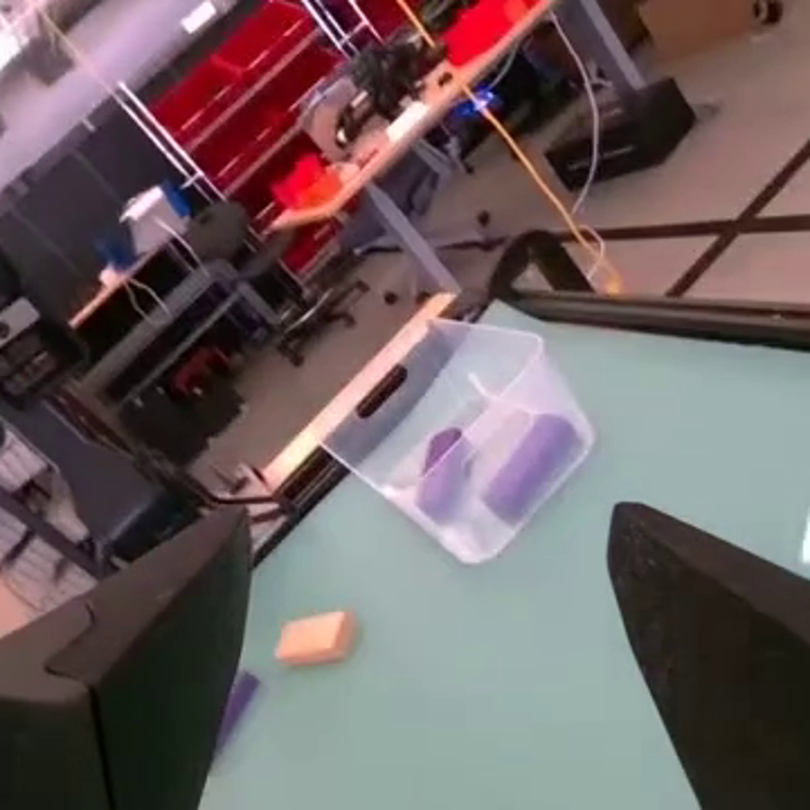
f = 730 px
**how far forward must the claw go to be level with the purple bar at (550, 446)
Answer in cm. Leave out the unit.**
32

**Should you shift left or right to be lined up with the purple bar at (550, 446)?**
right

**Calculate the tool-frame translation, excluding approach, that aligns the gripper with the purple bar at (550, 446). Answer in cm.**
right: 11, down: 13

